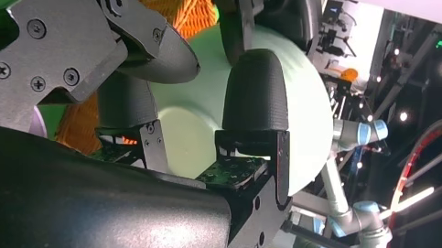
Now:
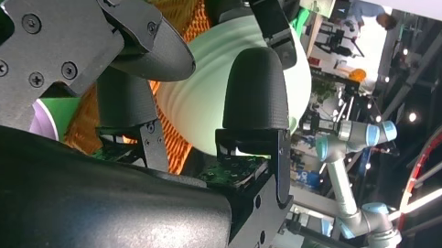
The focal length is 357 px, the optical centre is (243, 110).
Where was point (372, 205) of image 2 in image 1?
[364, 204]
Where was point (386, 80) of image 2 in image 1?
[378, 79]
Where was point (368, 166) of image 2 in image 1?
[359, 165]
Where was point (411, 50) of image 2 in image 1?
[402, 50]
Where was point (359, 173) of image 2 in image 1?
[350, 172]
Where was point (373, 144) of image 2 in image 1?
[365, 143]
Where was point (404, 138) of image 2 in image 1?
[395, 137]
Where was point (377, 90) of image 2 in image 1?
[369, 89]
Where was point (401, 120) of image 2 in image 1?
[392, 119]
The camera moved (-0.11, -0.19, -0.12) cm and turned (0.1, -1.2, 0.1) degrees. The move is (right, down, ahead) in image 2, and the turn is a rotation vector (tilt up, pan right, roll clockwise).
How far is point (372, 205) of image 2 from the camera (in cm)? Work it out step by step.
In image 1: (364, 204)
Lens distortion: small
Corrected for the turn = (364, 204) rotated by (-0.1, 1.2, -0.1) degrees = (373, 205)
Disparity in x = 373 − 372 = 1 px, too small to triangulate
Depth ≈ 170.9 cm
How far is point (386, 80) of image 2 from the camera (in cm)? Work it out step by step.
In image 1: (378, 79)
Lens distortion: small
Corrected for the turn = (378, 79) rotated by (-0.1, 1.2, -0.1) degrees = (387, 79)
Disparity in x = 387 − 386 = 1 px, too small to triangulate
Depth ≈ 567.7 cm
